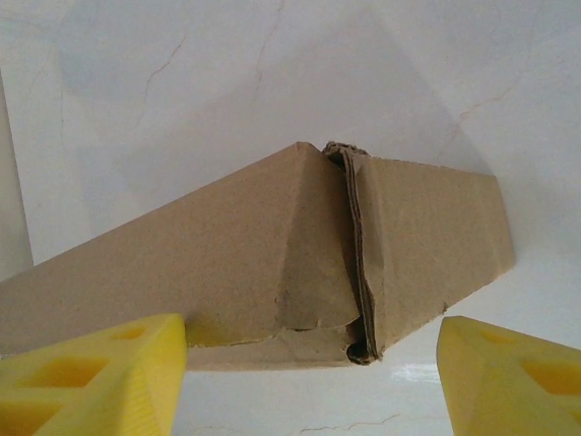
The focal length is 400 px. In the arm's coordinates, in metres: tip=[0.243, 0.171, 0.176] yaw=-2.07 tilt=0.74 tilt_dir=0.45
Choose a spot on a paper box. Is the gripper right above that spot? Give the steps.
Paper box: pixel (289, 243)
Going straight down, the gripper lands at: (317, 332)
Gap right in the image ≈ -0.006 m
Gap up in the image ≈ 0.021 m
Image right, in the arm's axes = (cos(yaw), sin(yaw)) = (cos(-2.07), sin(-2.07)) = (-0.479, -0.878)
Image up, in the arm's axes = (-sin(yaw), cos(yaw)) = (0.878, -0.479)
Move = gap right × image right + gap up × image up = -0.006 × (-0.479, -0.878) + 0.021 × (0.878, -0.479) = (0.021, -0.005) m
Target = tip + move = (0.243, 0.171) + (0.021, -0.005) = (0.264, 0.166) m
Distance to move = √(0.021² + (-0.005)²) = 0.022 m
Lined up (within 0.02 m)? 0.022 ≥ 0.02, so no
